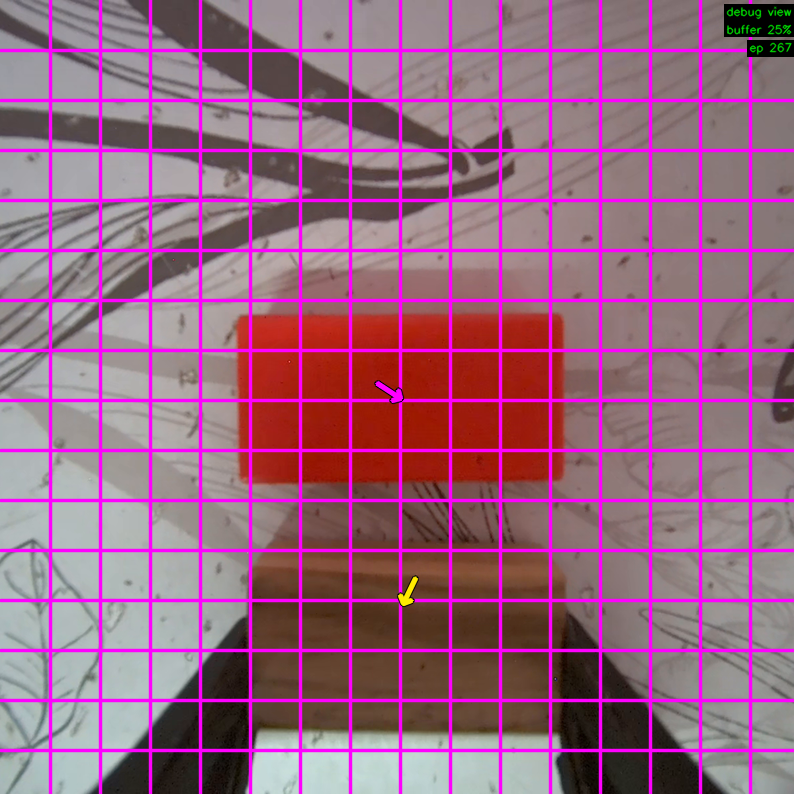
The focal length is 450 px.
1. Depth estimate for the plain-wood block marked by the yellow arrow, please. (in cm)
8.2
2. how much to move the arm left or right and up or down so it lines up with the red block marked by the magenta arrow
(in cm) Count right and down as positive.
-0.1, -5.0
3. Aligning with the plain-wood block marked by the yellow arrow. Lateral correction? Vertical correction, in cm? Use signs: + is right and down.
-0.1, -1.9
